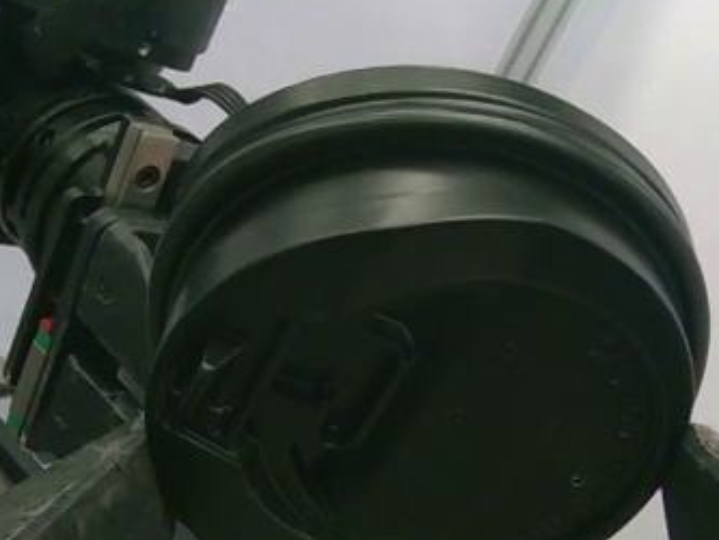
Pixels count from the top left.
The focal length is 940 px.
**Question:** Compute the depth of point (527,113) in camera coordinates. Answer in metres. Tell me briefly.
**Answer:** Close to 0.115 m.

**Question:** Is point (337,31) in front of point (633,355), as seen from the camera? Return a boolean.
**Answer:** false

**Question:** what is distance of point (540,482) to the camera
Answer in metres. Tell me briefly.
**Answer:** 0.129 m, roughly.

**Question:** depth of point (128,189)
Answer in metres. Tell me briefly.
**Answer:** Roughly 0.207 m from the viewpoint.

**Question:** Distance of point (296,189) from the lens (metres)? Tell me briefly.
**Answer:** Roughly 0.112 m from the viewpoint.

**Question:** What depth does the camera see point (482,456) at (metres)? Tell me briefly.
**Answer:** Roughly 0.126 m.

